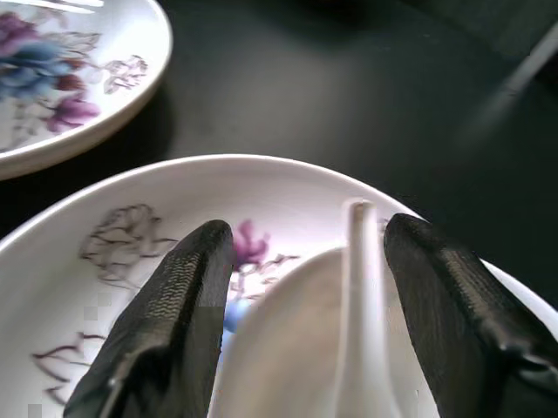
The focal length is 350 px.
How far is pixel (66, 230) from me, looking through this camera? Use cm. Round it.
about 13 centimetres
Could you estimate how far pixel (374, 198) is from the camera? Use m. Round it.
about 0.16 metres
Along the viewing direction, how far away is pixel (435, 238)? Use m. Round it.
about 0.08 metres
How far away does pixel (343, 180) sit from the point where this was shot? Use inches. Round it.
about 6 inches
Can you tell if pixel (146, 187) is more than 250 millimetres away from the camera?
nope
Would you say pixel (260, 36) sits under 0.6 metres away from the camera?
yep
